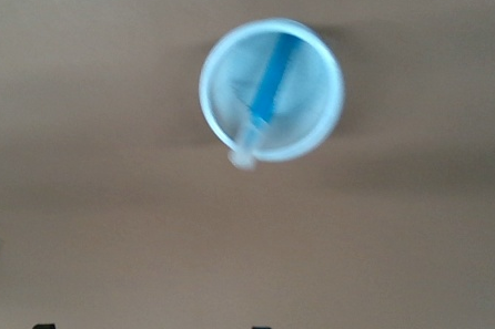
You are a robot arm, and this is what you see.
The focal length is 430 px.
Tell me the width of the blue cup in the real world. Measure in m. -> Around 0.092 m
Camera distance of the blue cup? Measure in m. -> Around 0.311 m
